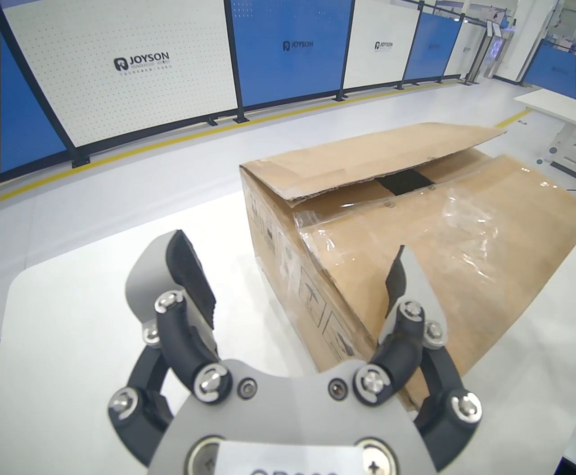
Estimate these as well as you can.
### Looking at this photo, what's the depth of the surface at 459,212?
around 17.6 cm

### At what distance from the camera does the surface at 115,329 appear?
around 26.4 cm

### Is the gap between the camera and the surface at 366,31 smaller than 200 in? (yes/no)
yes

